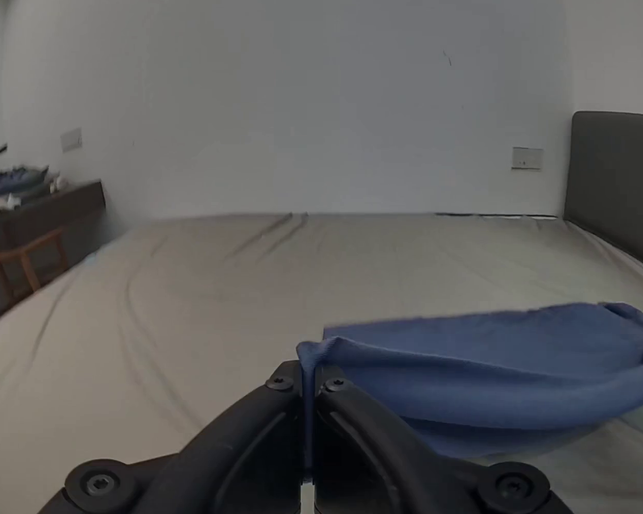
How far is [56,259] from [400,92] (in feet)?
5.70

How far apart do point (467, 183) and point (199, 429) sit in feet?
3.97

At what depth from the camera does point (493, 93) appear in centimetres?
93.4

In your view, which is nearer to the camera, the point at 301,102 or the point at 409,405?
the point at 409,405

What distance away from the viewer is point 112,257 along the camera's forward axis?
2.786 ft

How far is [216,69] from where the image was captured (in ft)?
3.11

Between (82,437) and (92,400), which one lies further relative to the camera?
(92,400)

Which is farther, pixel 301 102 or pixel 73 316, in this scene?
pixel 301 102

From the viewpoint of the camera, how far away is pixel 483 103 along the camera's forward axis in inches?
37.65

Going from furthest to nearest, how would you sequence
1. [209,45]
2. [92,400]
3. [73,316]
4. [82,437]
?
[209,45], [73,316], [92,400], [82,437]

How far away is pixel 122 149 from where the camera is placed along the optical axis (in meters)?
1.09

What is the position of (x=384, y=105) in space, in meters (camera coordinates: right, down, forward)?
(0.245, -0.567, 0.995)

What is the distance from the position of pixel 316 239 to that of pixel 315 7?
884 millimetres

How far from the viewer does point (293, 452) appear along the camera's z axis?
0.08 meters

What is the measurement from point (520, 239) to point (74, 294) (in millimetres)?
1404

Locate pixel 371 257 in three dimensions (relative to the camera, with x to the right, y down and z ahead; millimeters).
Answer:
(137, 1, 807)

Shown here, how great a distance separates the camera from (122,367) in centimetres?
41.5

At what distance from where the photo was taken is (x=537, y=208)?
1115 mm

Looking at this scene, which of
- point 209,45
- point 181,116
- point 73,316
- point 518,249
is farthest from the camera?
point 181,116

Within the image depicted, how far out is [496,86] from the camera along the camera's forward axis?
92.1 centimetres

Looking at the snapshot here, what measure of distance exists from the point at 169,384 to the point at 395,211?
3.334ft

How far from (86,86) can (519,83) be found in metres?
1.98

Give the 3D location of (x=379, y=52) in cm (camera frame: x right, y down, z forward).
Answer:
(22.6, -75.8, 90.7)
